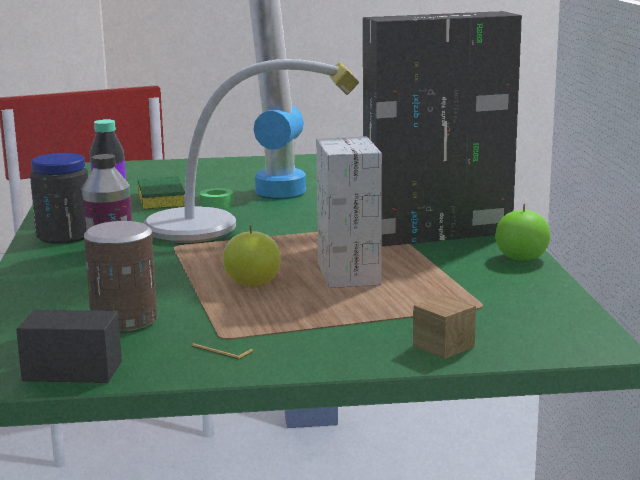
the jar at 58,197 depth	4.8 feet
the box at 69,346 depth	3.4 feet
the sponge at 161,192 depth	5.5 feet
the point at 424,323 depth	3.7 feet
